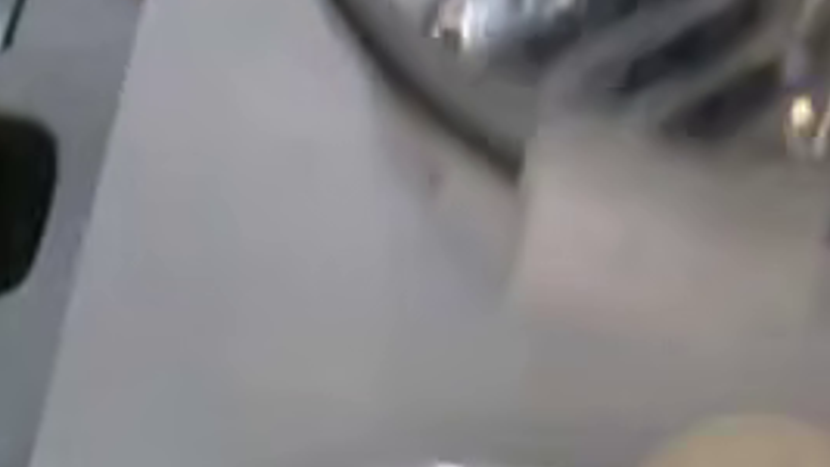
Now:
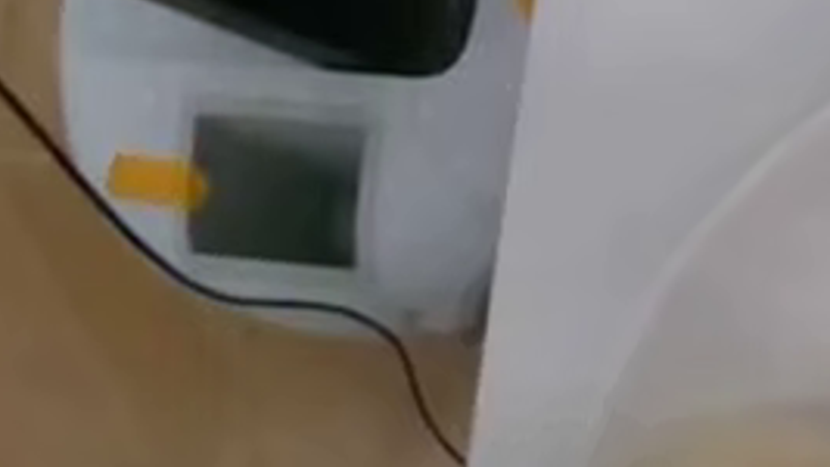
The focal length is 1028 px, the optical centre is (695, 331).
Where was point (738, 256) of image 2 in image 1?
out of view
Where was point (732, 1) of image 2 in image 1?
[181, 433]
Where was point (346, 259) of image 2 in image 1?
out of view
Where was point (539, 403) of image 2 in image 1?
out of view
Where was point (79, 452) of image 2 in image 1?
out of view
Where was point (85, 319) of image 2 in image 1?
out of view
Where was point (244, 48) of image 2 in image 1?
out of view
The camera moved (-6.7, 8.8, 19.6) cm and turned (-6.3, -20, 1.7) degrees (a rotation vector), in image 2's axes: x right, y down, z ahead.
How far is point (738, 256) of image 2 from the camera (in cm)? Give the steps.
Same point in image 1: out of view, so can't triangulate
Estimated depth ≈ 25.4 cm
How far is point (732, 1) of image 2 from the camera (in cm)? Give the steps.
Same point in image 1: (181, 433)
Lens distortion: small
Without the rotation = (181, 433) rotated by (6.3, 20, -1.7) degrees = (580, 323)
Disparity in y = 323 - 1 = 322 px
Pixels from centre = 323 - 331 = -8 px
Depth = (focal length · move down - pixels from centre · move ahead) / disparity = (1028 · 8.8 - (-8) · 19.6) / 322 = (9046.4 - (-156.8)) / 322 = 9203.2 / 322 = 28.6 cm
